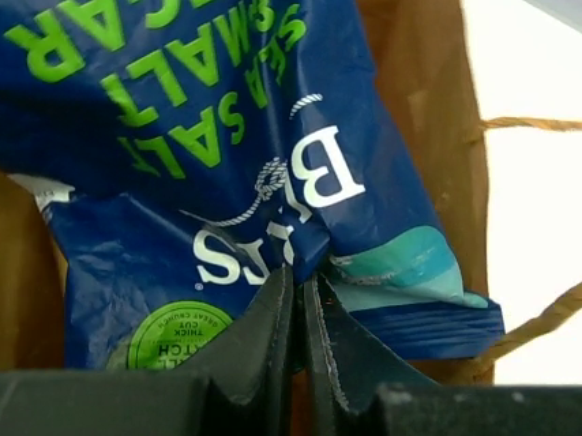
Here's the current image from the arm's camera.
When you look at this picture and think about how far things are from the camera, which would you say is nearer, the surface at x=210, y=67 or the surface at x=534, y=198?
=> the surface at x=210, y=67
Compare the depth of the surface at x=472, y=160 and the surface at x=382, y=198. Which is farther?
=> the surface at x=472, y=160
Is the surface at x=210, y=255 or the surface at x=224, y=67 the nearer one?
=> the surface at x=224, y=67
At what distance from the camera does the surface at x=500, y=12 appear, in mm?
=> 531 mm
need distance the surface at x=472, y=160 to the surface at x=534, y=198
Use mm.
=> 306 mm
